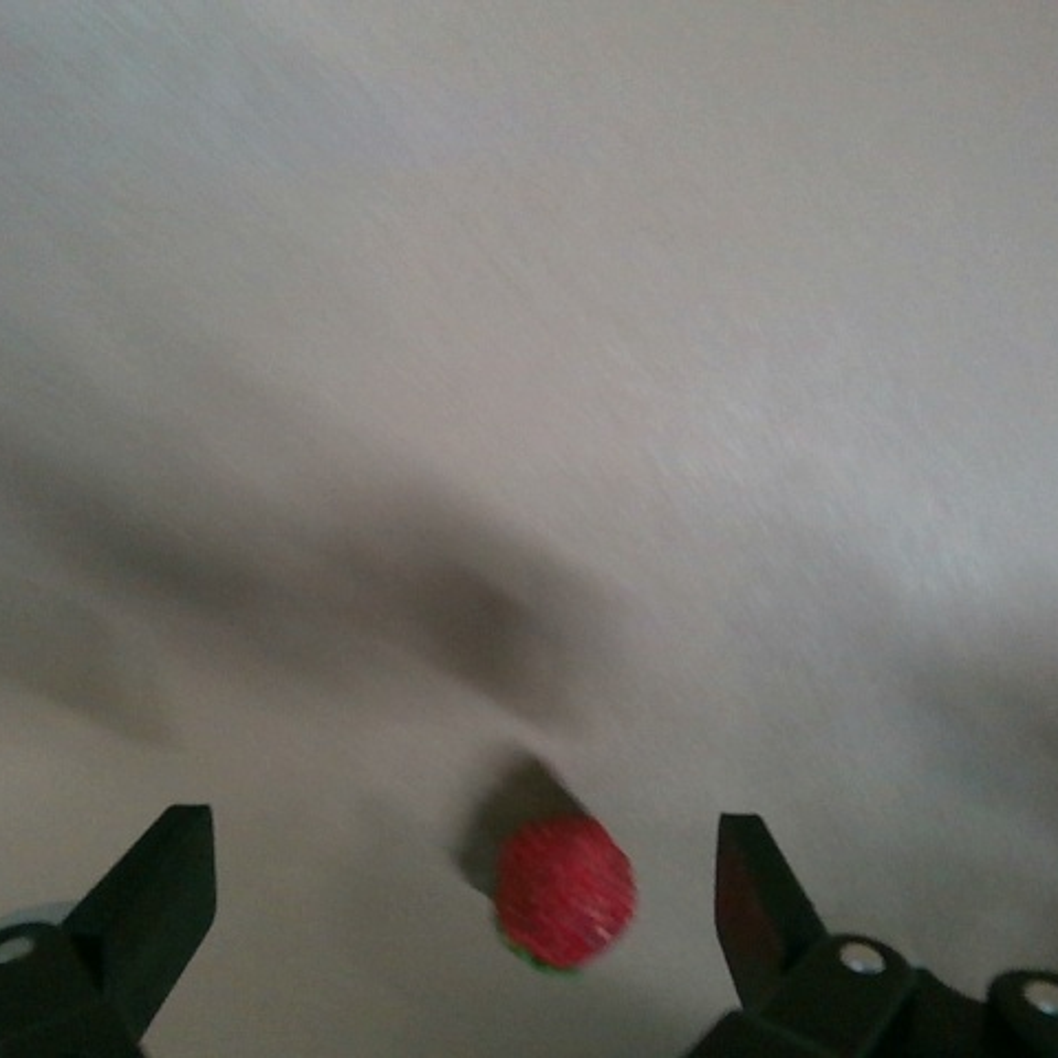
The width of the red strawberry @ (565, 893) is 3.0 cm.
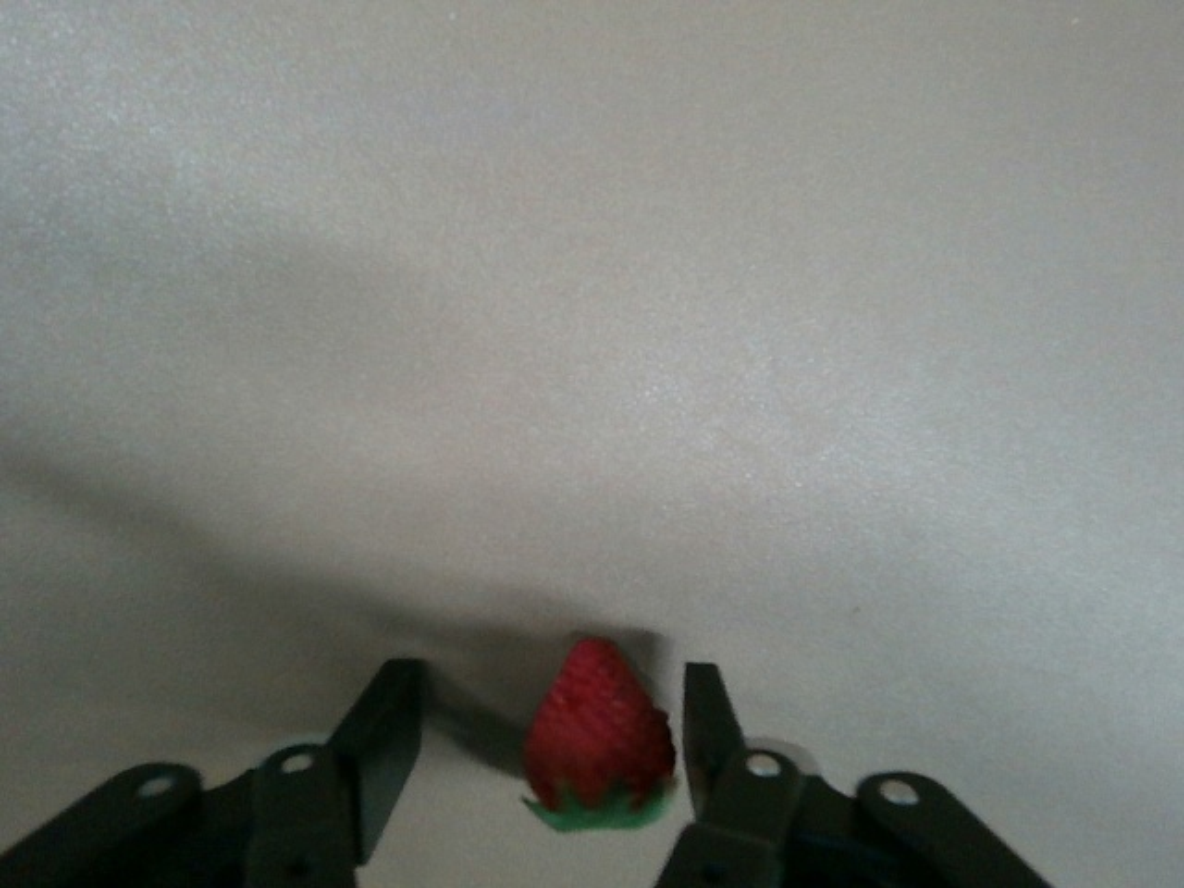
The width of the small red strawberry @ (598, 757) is 2.7 cm.
